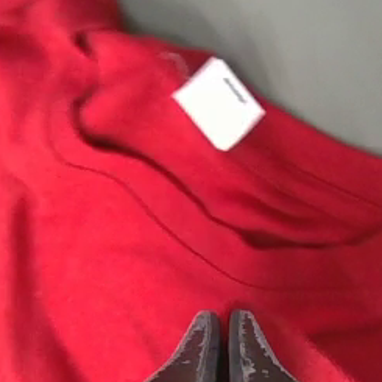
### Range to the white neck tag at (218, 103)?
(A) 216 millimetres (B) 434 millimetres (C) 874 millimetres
A

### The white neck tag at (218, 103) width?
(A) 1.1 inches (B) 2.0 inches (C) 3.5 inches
A

